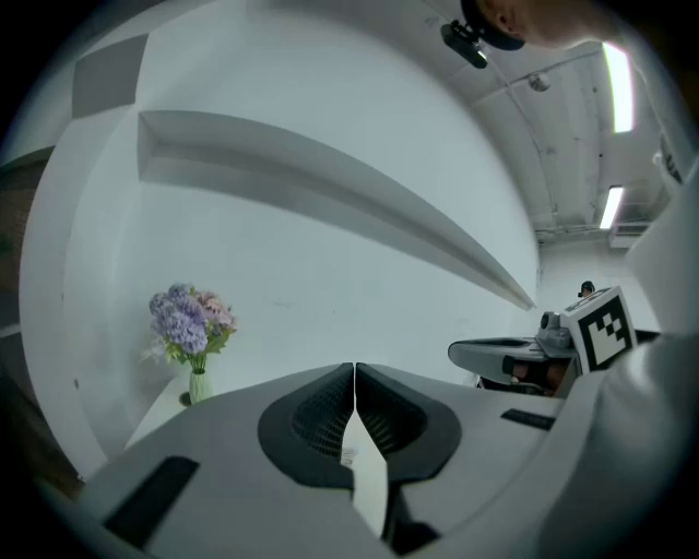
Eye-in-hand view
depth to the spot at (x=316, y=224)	0.523 m
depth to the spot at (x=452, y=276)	0.871 m
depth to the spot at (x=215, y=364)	0.379 m
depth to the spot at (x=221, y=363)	0.387 m
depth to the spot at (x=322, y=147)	0.370 m
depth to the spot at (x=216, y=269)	0.392 m
